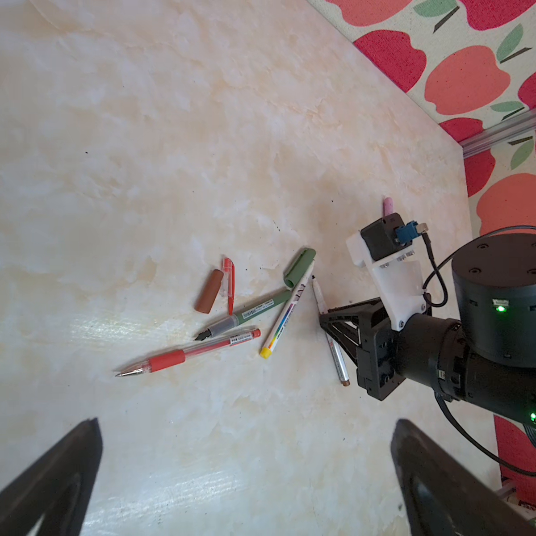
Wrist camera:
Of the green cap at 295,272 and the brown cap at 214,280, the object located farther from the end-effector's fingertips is the green cap.
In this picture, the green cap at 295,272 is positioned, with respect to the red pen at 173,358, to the right.
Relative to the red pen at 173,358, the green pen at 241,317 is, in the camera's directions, 2 inches to the right, 1 inch up and 2 inches forward.
